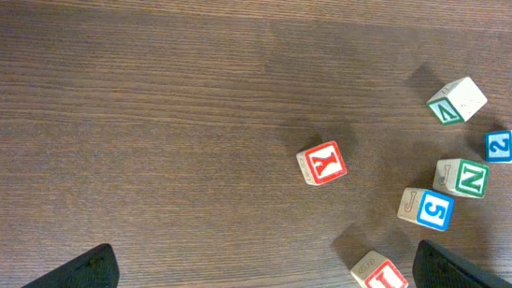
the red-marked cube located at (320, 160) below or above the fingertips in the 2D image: above
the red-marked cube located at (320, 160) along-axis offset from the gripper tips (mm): 153
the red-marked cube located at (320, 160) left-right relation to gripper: right
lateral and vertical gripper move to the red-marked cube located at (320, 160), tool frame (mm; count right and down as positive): (43, 44)
